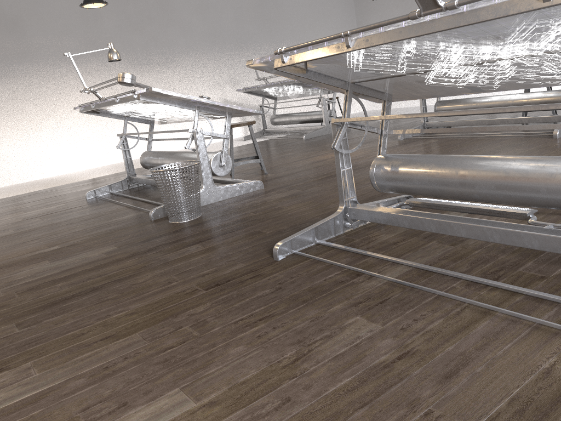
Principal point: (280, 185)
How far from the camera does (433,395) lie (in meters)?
1.14

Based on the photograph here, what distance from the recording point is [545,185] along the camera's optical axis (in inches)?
68.9

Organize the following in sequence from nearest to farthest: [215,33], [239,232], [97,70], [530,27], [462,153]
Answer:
[530,27] < [239,232] < [462,153] < [97,70] < [215,33]

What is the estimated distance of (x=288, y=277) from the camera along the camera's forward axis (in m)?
2.00

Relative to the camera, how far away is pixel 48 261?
111 inches

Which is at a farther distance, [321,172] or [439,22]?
[321,172]

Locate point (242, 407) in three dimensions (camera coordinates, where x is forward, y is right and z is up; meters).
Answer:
(1.21, -0.09, -0.55)

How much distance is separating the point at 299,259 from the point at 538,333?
107 cm

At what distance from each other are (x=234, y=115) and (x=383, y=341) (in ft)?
9.32

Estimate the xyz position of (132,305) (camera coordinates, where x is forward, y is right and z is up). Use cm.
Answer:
(197, -60, -49)

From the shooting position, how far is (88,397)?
4.47 ft

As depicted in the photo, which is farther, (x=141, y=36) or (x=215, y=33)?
(x=215, y=33)

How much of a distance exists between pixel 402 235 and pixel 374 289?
0.61m

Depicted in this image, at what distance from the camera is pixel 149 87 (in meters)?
3.23

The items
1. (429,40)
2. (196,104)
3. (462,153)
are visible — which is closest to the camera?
(429,40)

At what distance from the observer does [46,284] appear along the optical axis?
7.86 feet

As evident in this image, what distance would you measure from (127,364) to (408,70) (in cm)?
153

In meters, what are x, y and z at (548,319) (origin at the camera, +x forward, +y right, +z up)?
(1.39, 0.77, -0.39)

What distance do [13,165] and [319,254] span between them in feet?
22.0

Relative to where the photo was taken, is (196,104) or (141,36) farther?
(141,36)

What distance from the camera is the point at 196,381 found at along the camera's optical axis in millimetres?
1353

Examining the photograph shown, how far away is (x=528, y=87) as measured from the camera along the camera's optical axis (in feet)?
6.82

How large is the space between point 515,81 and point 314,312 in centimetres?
127
